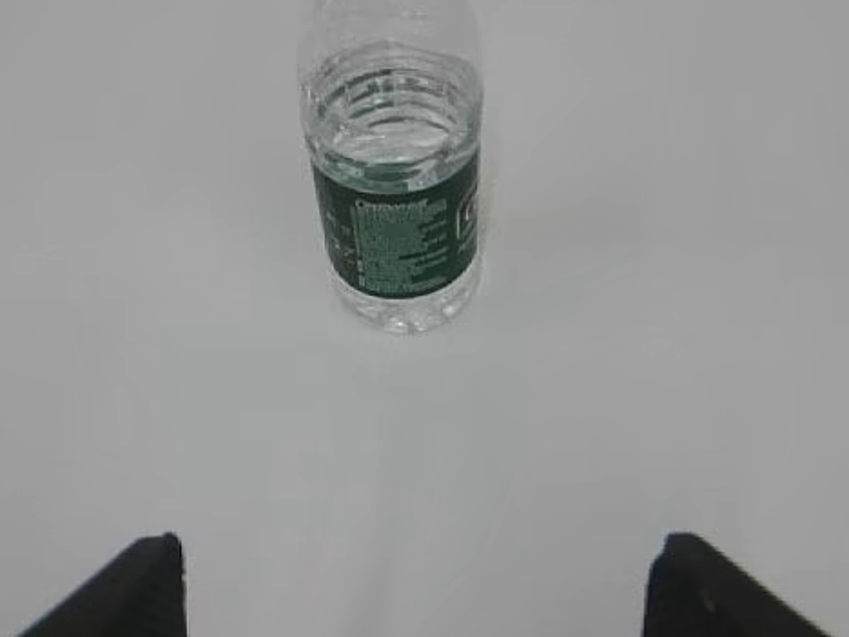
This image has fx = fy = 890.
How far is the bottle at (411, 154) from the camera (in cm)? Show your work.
True size ≈ 5.6 cm
Opposite edges: (307, 154), (481, 154)
Size in pixels = 481 - 307 = 174 px
Distance from the camera = focal length × true size / size in pixels = 890 × 5.6 / 174 = 28.6 cm
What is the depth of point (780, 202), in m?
0.38
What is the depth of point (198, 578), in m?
0.29
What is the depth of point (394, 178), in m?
0.28
